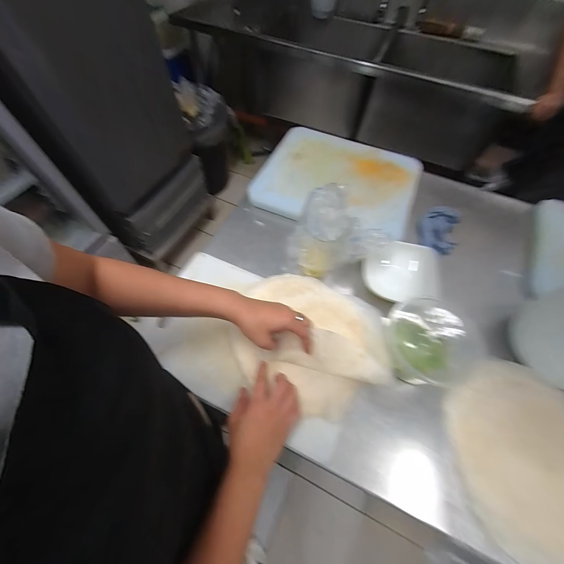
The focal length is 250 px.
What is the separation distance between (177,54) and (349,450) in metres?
2.035

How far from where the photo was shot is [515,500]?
37.6cm

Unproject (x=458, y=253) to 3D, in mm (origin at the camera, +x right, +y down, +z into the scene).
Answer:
(416, -68, 598)

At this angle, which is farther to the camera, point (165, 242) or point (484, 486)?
point (165, 242)

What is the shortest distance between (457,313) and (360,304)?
0.640 ft

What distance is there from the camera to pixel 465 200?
2.331 feet

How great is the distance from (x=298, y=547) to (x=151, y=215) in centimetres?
146.7

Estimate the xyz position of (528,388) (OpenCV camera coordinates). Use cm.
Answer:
(42.5, 18.4, 43.8)

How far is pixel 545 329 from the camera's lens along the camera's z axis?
46.7 centimetres

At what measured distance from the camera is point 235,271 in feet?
1.789

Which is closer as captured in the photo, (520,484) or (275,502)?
(520,484)

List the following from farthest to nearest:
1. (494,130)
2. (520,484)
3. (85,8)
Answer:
(494,130) → (85,8) → (520,484)

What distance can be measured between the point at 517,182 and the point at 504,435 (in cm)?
99.7

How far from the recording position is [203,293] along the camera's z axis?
14.67 inches

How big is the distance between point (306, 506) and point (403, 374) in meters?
0.878

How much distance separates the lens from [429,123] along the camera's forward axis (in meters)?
1.252

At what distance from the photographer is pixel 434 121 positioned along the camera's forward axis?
123.6 cm

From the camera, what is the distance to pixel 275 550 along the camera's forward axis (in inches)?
35.91

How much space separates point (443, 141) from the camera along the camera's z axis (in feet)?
4.359

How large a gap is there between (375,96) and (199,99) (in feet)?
3.155

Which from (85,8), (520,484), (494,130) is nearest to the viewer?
(520,484)

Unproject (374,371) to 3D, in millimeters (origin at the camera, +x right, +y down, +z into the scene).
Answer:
(152, 146, 416)
